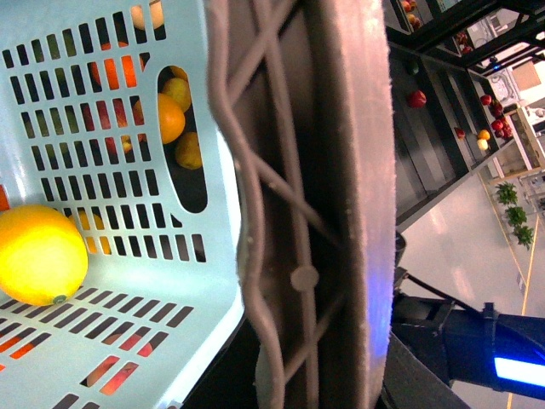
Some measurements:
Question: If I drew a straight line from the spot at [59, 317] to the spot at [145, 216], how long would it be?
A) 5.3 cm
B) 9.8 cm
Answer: B

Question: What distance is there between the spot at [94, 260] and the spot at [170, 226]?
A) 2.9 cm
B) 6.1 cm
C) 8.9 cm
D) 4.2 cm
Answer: C

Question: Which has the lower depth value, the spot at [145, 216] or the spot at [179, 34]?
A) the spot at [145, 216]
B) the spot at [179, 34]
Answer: B

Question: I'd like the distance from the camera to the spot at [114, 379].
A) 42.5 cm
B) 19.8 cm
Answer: B

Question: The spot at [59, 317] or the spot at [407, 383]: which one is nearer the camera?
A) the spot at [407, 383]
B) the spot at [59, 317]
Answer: A

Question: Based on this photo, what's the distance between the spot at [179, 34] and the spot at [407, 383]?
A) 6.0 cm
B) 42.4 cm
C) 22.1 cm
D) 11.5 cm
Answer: C

